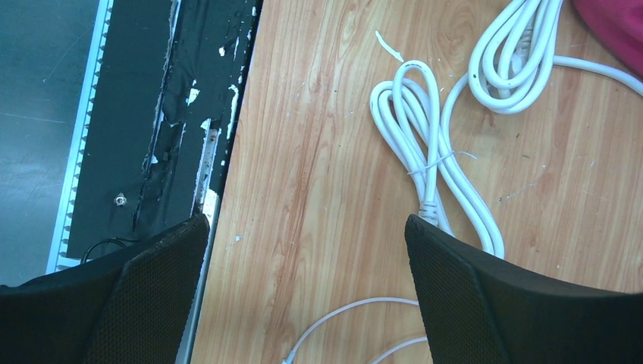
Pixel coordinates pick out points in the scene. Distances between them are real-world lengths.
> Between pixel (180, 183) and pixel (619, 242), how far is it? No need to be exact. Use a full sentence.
In the real scene, pixel (619, 242) and pixel (180, 183) are separated by 37 centimeters, point to point.
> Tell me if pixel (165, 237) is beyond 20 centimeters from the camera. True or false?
false
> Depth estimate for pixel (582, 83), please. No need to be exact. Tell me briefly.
In camera coordinates, pixel (582, 83) has a depth of 27 centimeters.
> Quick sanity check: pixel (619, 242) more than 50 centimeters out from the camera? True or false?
false
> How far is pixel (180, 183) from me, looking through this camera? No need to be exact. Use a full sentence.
From where the picture was taken, pixel (180, 183) is about 27 centimeters away.
